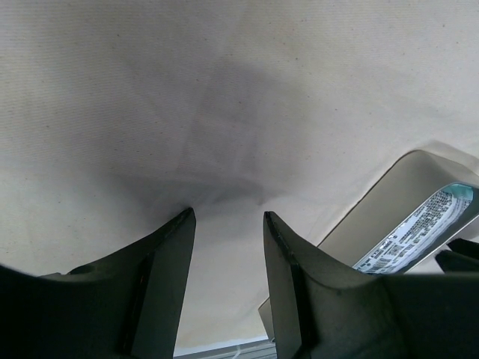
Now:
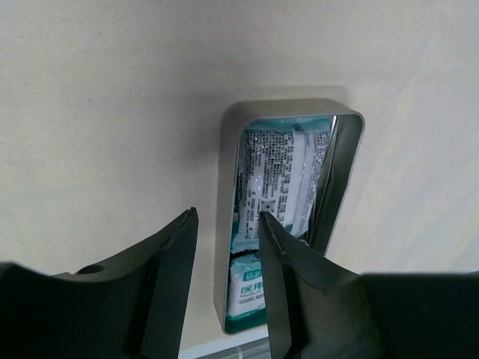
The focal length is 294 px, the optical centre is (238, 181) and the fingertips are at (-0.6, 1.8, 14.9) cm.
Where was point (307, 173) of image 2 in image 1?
[439, 231]
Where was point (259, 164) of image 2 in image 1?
[417, 214]
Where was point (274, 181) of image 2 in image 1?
[416, 231]
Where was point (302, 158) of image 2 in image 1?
[446, 218]
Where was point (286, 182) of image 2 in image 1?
[423, 234]
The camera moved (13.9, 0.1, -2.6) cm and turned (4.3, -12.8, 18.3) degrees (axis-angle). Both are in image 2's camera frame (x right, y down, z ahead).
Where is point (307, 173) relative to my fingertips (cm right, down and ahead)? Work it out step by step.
Same point in image 1: (439, 231)
Lens distortion: small
With the camera's turn undone = (439, 231) rotated by (-4.3, 12.8, -18.3) degrees = (568, 174)
Parallax in x = 568 − 307 = 261 px
Pixels from centre = 568 − 238 = 330 px
Depth = (focal length × move right − pixels from centre × move ahead) / parallax = (294 × 13.9 − 330 × (-2.6)) / 261 = (4086.6 − (-858)) / 261 = 4944.6 / 261 = 18.9 cm
Right of the camera = (x − centre x) × depth / focal length = (307 − 238) × 18.9 / 294 = 4.4 cm
Down from the camera = (y − centre y) × depth / focal length = (173 − 181) × 18.9 / 294 = -0.5 cm
From the fingertips = (right, down, depth) − fingertips = (4.4, -0.5, 18.9) − (-0.6, 1.8, 14.9) = (5.0, -2.3, 4.0) cm
Would the fingertips close on that exact spot? no
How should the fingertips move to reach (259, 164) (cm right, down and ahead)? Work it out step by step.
Same point in image 1: (417, 214)
Lens distortion: small
With the camera's turn undone = (417, 214) rotated by (-4.3, 12.8, -18.3) degrees = (529, 163)
Parallax in x = 529 − 259 = 270 px
Pixels from centre = 529 − 238 = 291 px
Depth = (focal length × move right − pixels from centre × move ahead) / parallax = (294 × 13.9 − 291 × (-2.6)) / 270 = (4086.6 − (-756.6)) / 270 = 4843.2 / 270 = 17.9 cm
Right of the camera = (x − centre x) × depth / focal length = (259 − 238) × 17.9 / 294 = 1.3 cm
Down from the camera = (y − centre y) × depth / focal length = (164 − 181) × 17.9 / 294 = -1.0 cm
From the fingertips = (right, down, depth) − fingertips = (1.3, -1.0, 17.9) − (-0.6, 1.8, 14.9) = (1.9, -2.8, 3.0) cm
Would the fingertips close on that exact spot? no
